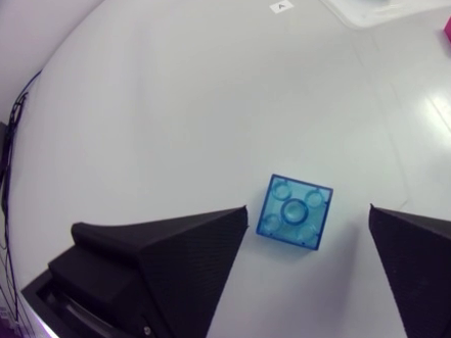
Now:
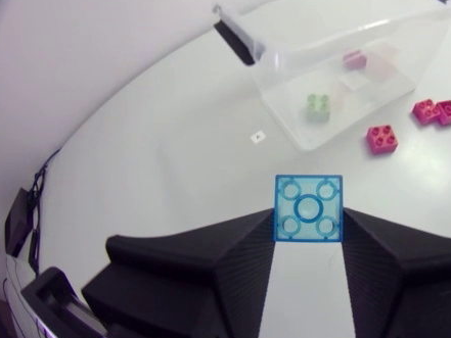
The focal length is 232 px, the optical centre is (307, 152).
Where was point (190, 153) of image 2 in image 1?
[176, 32]
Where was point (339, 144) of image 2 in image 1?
[407, 28]
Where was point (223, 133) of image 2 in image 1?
[228, 4]
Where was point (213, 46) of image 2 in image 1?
out of view
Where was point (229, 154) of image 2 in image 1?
[232, 27]
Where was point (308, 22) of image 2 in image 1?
out of view
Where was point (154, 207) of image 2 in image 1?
[112, 109]
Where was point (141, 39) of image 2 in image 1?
out of view
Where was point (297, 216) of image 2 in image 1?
moved
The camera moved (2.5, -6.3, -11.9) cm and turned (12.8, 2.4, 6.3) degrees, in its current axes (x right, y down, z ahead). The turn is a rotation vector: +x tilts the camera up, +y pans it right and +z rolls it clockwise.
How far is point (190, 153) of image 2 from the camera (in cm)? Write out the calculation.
Match in image 1: (176, 32)
Lens distortion: too large to triangulate
Estimated depth ~ 31.3 cm
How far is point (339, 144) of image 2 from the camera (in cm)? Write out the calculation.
Match in image 1: (407, 28)
Lens distortion: too large to triangulate
Estimated depth ~ 30.5 cm
